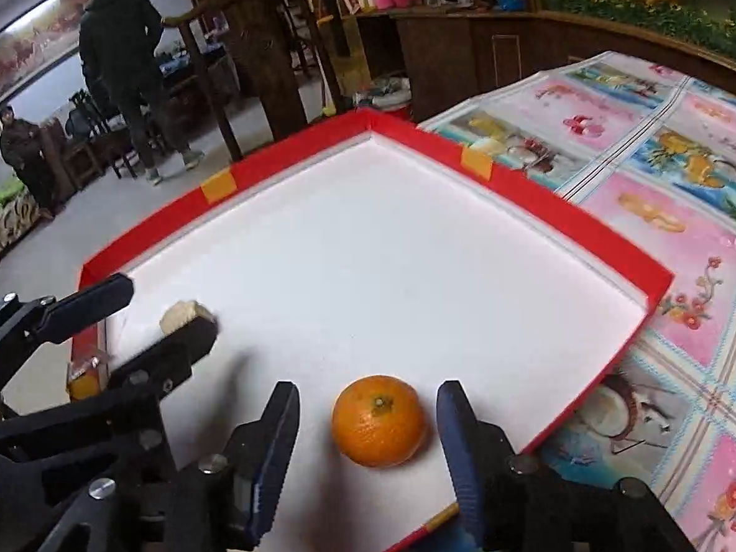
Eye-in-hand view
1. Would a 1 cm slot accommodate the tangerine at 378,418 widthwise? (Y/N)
N
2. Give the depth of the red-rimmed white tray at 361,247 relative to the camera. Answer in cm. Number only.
21.2
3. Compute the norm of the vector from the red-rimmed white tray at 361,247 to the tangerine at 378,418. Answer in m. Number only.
0.117
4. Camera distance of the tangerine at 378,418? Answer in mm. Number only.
114
